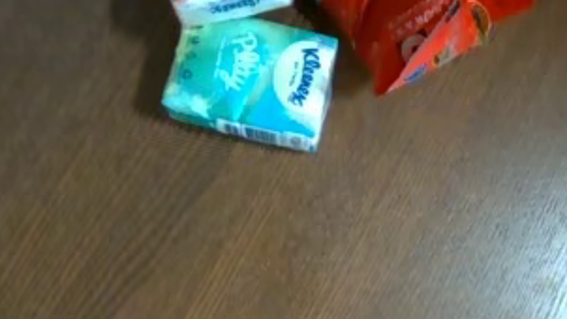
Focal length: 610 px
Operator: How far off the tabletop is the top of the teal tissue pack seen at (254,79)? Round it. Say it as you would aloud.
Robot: Three centimetres
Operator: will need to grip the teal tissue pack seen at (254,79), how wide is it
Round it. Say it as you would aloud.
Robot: Seven centimetres
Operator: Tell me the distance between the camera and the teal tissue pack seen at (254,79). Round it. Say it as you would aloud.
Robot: Twenty-nine centimetres
